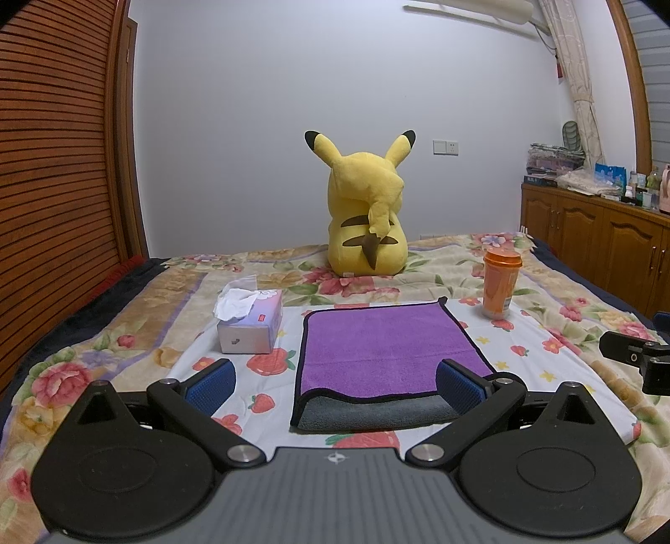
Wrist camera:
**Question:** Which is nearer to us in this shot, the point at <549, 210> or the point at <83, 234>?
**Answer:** the point at <83, 234>

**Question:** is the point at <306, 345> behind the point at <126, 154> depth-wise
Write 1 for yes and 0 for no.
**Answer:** 0

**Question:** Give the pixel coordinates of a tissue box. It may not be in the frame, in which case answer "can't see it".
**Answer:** <249, 322>

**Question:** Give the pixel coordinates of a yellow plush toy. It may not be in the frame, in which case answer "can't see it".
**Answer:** <367, 221>

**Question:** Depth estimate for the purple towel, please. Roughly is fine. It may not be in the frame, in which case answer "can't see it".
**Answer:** ~526 mm

